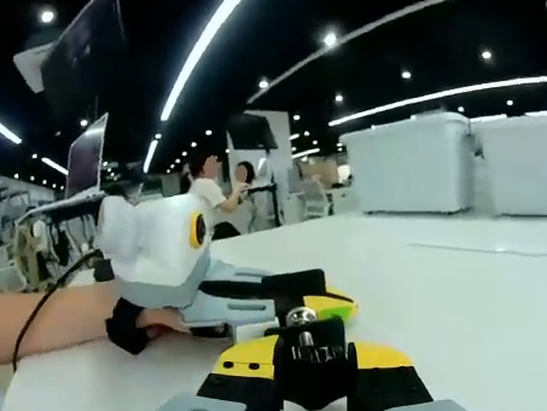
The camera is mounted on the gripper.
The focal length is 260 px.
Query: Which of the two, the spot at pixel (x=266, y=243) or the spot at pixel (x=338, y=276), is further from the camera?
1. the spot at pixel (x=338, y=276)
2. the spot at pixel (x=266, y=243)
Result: 2
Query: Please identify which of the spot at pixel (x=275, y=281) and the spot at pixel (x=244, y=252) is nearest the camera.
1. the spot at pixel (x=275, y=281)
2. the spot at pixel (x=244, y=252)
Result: 1
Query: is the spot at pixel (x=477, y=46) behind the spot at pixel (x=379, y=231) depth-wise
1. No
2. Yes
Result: 2
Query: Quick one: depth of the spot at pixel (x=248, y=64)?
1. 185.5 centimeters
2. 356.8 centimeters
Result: 2
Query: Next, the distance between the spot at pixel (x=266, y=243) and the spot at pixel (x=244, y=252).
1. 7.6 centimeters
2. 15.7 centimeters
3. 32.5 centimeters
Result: 1
